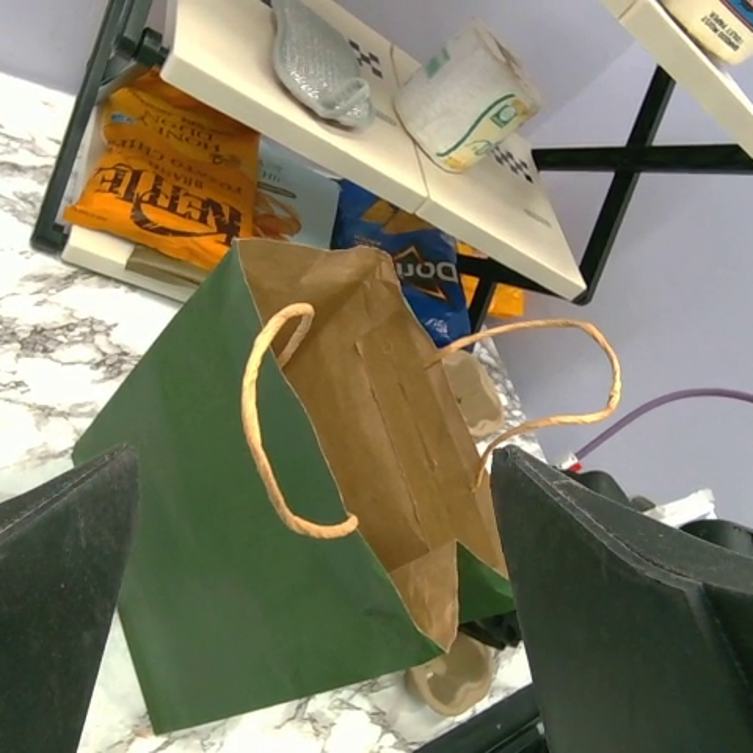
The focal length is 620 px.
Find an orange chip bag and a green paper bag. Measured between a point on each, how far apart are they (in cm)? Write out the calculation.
Orange chip bag: at (171, 187), depth ≈ 56.6 cm
Green paper bag: at (339, 579), depth ≈ 26.9 cm
Gap across the image ≈ 31.0 cm
Depth gap = 56.6 − 26.9 = 29.7 cm
Straight-line distance = √(gap across the image² + depth gap²) = √(31.0² + 29.7²) = 42.9 cm
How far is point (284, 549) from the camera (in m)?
0.293
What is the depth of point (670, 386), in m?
0.793
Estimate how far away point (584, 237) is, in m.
0.882
